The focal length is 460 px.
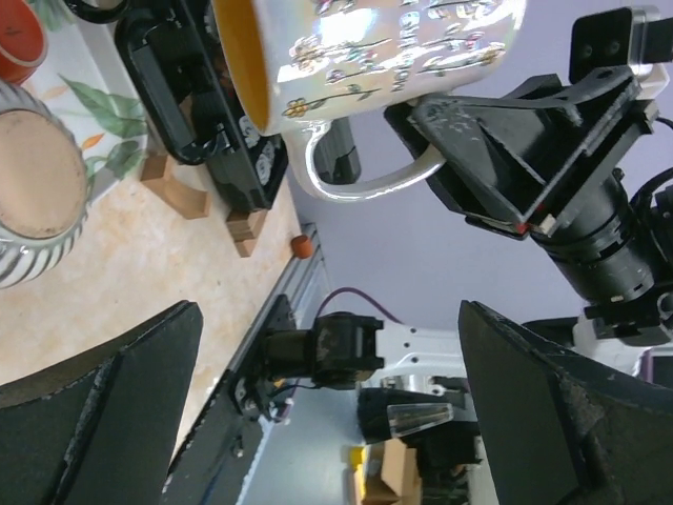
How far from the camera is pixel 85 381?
8.0cm

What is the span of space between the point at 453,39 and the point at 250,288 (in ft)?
1.48

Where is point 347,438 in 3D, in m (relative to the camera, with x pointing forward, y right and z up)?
(0.918, 0.022, -0.376)

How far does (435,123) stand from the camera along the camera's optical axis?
21.3cm

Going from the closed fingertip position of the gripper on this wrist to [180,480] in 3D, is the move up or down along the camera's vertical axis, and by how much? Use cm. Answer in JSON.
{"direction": "down", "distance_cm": 18.6}

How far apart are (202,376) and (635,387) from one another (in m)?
0.44

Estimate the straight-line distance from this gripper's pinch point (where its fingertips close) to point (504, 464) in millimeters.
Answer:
67

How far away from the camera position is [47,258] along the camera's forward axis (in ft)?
0.71

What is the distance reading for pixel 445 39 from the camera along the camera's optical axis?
18.0 cm

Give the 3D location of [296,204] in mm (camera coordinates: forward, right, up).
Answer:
(834, -75, 88)

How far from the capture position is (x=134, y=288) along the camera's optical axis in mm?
378

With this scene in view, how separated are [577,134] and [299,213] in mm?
638

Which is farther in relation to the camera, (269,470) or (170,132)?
(269,470)

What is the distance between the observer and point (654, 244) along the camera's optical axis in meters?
0.28

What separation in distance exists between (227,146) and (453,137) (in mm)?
294

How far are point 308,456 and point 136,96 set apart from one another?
0.58 meters

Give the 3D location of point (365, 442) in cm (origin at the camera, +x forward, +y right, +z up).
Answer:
(103.2, 6.5, -43.2)

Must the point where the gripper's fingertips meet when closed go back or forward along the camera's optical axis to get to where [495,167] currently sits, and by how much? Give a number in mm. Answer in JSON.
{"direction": "forward", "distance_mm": 79}

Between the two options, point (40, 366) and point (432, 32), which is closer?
point (432, 32)

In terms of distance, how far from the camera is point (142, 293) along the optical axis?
0.39m

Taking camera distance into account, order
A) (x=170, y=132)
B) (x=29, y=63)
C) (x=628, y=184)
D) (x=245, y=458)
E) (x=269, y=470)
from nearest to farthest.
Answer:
(x=29, y=63) → (x=170, y=132) → (x=245, y=458) → (x=269, y=470) → (x=628, y=184)

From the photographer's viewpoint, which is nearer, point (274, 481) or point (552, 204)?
point (552, 204)

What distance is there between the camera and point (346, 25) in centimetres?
16.1

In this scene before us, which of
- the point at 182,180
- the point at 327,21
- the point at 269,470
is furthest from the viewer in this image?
the point at 269,470

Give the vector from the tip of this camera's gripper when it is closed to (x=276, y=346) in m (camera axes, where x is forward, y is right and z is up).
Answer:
(0.424, -0.074, -0.099)

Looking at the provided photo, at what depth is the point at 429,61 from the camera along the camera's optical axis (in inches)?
7.22

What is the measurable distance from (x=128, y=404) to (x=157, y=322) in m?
0.03
